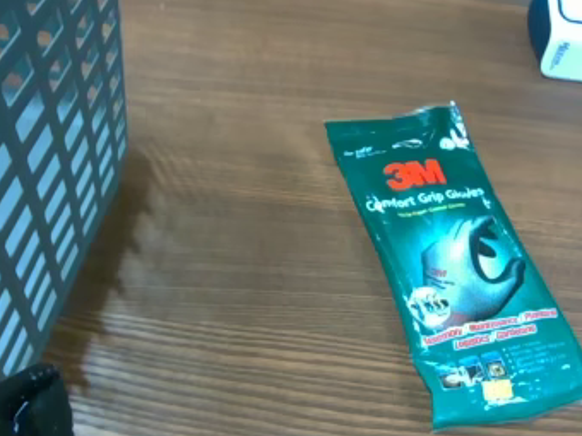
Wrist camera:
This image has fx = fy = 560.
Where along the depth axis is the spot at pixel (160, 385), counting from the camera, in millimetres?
About 386 millimetres.
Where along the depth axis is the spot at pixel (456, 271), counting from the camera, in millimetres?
About 431 millimetres.
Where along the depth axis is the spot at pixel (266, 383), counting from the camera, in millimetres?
About 390 millimetres.
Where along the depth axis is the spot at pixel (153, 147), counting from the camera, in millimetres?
About 510 millimetres.
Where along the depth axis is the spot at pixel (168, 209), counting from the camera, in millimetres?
About 471 millimetres.
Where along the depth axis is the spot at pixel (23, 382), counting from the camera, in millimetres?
About 89 millimetres.
